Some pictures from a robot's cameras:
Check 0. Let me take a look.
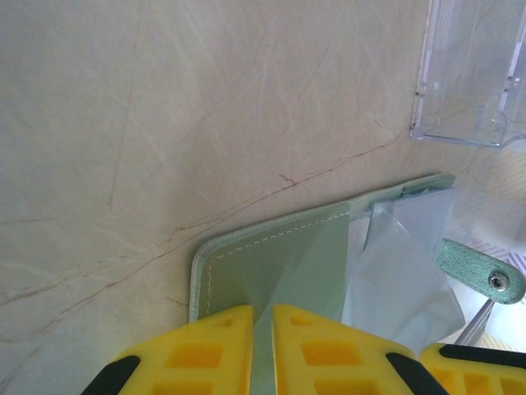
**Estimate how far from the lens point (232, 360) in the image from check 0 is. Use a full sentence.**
Relative to the camera, point (232, 360) in the image from check 0 sits at a depth of 6.2 centimetres.

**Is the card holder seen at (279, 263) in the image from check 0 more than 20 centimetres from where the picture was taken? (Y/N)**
N.

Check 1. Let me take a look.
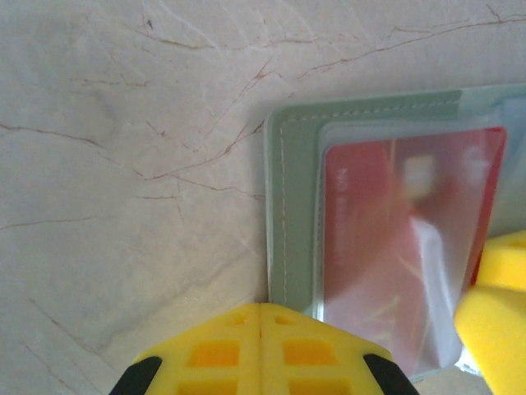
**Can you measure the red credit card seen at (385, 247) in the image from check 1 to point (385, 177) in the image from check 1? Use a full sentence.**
distance from the red credit card seen at (385, 247) in the image from check 1 to point (385, 177) in the image from check 1 is roughly 2.1 centimetres

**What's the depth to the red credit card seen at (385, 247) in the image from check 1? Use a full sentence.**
The distance from the camera to the red credit card seen at (385, 247) in the image from check 1 is 9.6 centimetres.

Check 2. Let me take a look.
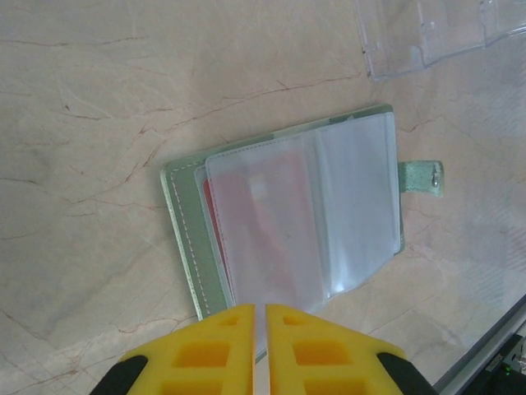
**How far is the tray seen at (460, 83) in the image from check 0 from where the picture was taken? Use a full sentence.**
From the lens, the tray seen at (460, 83) in the image from check 0 is about 13.5 centimetres away.

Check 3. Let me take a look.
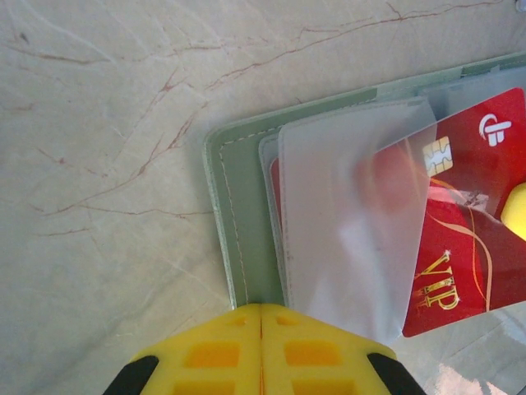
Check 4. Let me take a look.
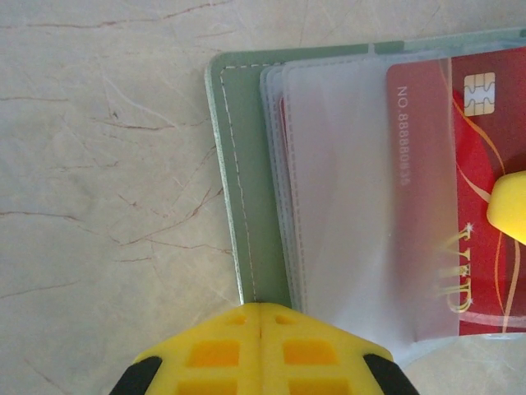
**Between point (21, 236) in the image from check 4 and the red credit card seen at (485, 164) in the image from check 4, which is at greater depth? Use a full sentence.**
Of point (21, 236) in the image from check 4 and the red credit card seen at (485, 164) in the image from check 4, the one with the larger depth is the red credit card seen at (485, 164) in the image from check 4.

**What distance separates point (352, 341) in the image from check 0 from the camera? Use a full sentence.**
The camera depth at point (352, 341) in the image from check 0 is 6.8 centimetres.

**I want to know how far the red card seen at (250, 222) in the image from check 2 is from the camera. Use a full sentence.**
By my estimate, the red card seen at (250, 222) in the image from check 2 is 14.3 centimetres from the camera.

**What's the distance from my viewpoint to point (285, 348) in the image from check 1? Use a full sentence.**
The image puts point (285, 348) in the image from check 1 at a depth of 6.8 centimetres.

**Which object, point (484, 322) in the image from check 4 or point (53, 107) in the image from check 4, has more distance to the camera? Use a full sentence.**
Between point (484, 322) in the image from check 4 and point (53, 107) in the image from check 4, the object deeper in the scene is point (484, 322) in the image from check 4.

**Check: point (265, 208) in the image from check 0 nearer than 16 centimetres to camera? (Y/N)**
Y.

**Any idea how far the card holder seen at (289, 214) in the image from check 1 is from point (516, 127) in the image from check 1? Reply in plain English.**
Straight-line distance, the card holder seen at (289, 214) in the image from check 1 to point (516, 127) in the image from check 1: 8.3 centimetres.

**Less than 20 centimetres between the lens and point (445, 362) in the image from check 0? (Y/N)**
Y.

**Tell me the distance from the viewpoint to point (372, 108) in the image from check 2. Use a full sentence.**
Point (372, 108) in the image from check 2 is at a depth of 20.0 centimetres.

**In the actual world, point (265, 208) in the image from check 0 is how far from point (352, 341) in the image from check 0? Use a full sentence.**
The 3D distance between point (265, 208) in the image from check 0 and point (352, 341) in the image from check 0 comes to 3.9 centimetres.

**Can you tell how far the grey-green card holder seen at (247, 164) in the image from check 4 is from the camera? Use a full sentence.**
Measured from the camera, the grey-green card holder seen at (247, 164) in the image from check 4 is 8.5 centimetres away.

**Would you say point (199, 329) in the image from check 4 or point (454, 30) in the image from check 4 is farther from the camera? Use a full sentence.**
Of point (199, 329) in the image from check 4 and point (454, 30) in the image from check 4, the one sitting further away is point (454, 30) in the image from check 4.

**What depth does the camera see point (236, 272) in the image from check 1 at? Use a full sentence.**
Point (236, 272) in the image from check 1 sits 8.7 centimetres from the camera.

